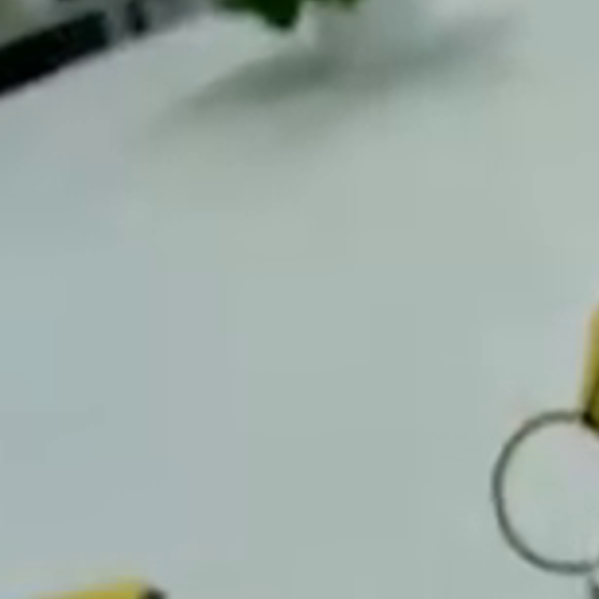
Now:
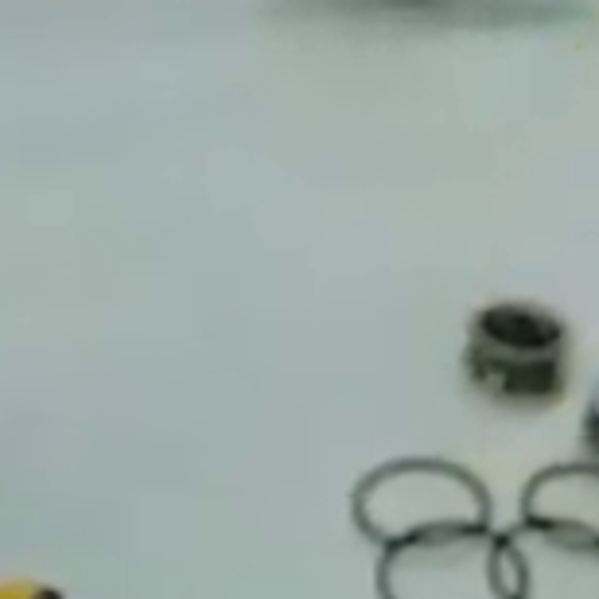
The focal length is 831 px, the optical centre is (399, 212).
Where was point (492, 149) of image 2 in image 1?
[479, 270]
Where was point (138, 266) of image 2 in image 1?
[161, 574]
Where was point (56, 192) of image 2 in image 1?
[26, 482]
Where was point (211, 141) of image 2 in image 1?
[171, 353]
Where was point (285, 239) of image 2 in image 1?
[311, 482]
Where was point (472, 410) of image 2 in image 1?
out of view
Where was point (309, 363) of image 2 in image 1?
out of view
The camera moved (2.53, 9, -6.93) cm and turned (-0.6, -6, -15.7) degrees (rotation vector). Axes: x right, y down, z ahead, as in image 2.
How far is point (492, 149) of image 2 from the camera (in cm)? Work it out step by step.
In image 1: (479, 270)
Lens distortion: small
With the camera's turn undone = (479, 270) rotated by (0.6, 6, 15.7) degrees = (549, 294)
Parallax in y = 294 − 149 = 145 px
Pixels from centre = 294 − 212 = 82 px
Depth = (focal length × move down − pixels from centre × move ahead) ÷ parallax = (831 × 9 − 82 × (-6.93)) ÷ 145 = (7479 − (-568.26)) ÷ 145 = 8047.26 ÷ 145 = 55.5 cm
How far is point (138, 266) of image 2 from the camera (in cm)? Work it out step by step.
In image 1: (161, 574)
Lens distortion: too large to triangulate
Depth ≈ 38.3 cm
